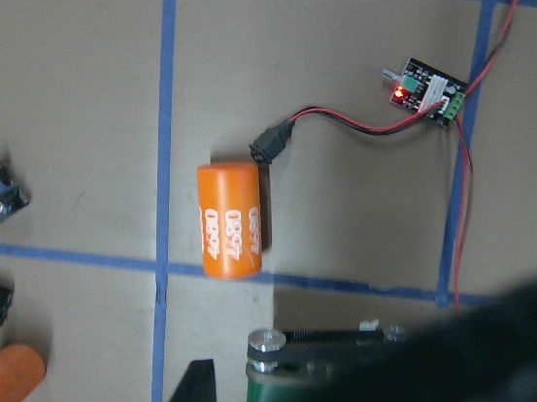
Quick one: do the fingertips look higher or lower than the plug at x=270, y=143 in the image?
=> lower
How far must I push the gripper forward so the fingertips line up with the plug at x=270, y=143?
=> 7.6 inches
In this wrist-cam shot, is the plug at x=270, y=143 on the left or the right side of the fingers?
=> left
